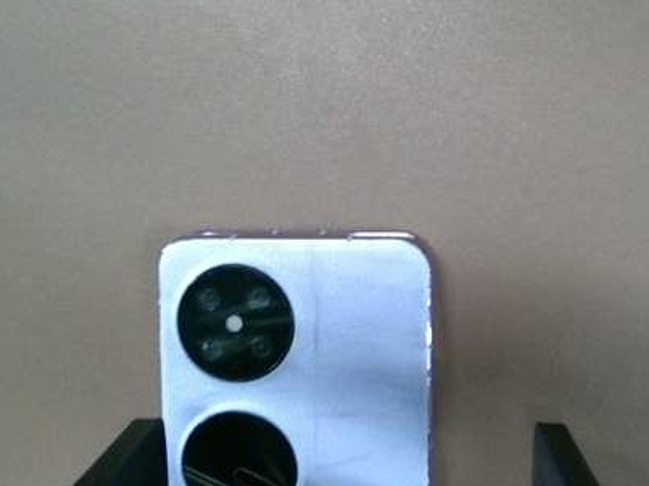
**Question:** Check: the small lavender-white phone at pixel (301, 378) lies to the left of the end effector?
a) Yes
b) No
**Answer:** a)

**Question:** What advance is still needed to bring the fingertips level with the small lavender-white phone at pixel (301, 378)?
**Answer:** 6 mm.

